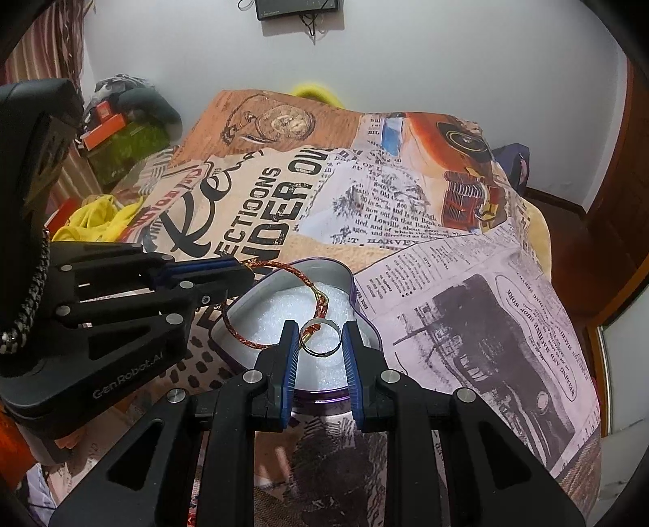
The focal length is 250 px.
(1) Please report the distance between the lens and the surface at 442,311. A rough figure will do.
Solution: 17 cm
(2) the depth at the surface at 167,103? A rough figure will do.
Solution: 111 cm
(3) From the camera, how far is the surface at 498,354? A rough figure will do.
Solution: 13 cm
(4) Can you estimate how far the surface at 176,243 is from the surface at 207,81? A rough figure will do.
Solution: 143 cm
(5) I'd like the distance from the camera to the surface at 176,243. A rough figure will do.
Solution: 24 cm
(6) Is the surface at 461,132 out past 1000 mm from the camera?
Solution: no
